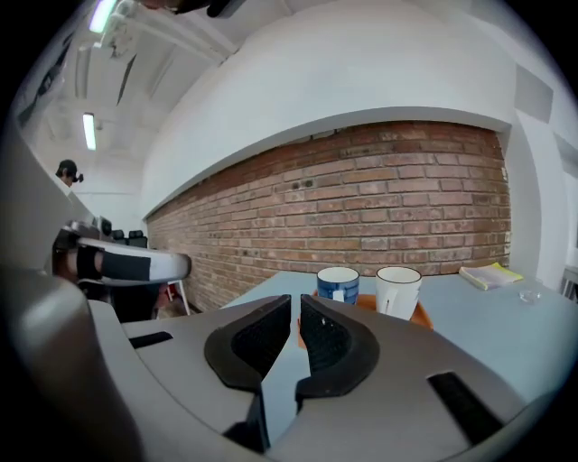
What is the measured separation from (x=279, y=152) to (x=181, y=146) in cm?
118.7

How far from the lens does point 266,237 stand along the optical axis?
759mm

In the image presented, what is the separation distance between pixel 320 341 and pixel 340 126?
0.687 metres

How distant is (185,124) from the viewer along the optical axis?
1.018 meters

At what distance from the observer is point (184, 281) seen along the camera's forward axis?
1428 millimetres

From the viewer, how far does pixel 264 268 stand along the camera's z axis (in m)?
0.783

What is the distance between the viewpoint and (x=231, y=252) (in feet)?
2.972

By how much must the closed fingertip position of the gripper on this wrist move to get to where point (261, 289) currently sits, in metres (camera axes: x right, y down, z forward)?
(-0.123, 0.188, 0.415)

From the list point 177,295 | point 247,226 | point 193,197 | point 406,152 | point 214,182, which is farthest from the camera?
point 177,295

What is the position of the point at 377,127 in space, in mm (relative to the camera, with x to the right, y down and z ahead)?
(371, -455, 462)

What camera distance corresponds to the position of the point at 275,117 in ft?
1.732

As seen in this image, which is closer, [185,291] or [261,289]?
[261,289]

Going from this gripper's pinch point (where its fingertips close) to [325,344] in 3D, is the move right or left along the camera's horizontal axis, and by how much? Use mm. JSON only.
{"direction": "right", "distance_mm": 27}

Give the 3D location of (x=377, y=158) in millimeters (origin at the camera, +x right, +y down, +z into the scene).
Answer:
(357, -304, 482)

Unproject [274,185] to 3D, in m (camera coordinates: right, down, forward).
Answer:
(-0.104, -0.243, 0.714)

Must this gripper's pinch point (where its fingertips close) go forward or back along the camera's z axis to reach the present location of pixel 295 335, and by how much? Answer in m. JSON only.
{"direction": "forward", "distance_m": 0.164}

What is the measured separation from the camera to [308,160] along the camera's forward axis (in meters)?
0.619

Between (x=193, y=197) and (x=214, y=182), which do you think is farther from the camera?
(x=193, y=197)

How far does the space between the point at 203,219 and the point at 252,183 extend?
625 mm

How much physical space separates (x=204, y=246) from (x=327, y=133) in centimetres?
124.4

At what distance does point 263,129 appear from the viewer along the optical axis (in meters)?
0.562

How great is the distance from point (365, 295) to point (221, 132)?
109.9 cm

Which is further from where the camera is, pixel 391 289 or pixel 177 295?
pixel 177 295

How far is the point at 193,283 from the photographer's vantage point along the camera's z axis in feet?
4.223

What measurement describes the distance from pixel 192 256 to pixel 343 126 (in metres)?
1.625

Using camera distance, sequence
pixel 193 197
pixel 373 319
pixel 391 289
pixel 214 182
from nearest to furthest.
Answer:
pixel 373 319 → pixel 391 289 → pixel 214 182 → pixel 193 197

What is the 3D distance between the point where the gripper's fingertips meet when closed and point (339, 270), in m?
0.183
